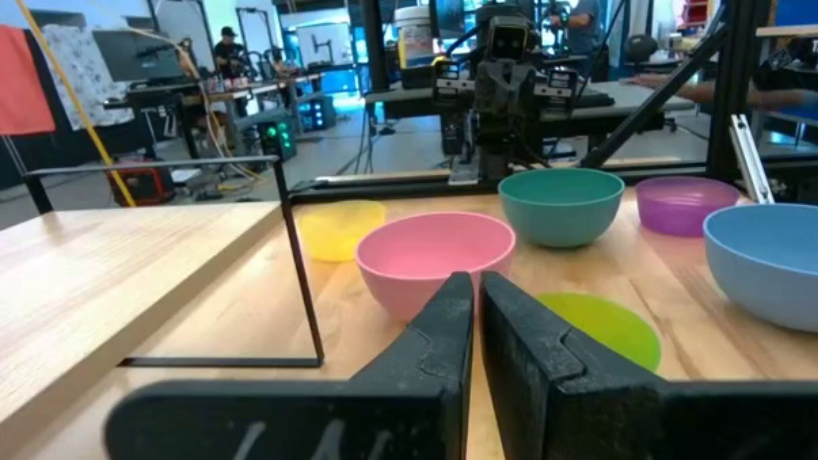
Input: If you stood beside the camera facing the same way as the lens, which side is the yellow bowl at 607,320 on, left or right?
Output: Right.
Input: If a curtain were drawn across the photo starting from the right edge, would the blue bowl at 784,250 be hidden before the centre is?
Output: Yes.
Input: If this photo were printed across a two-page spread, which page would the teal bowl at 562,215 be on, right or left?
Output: Right.
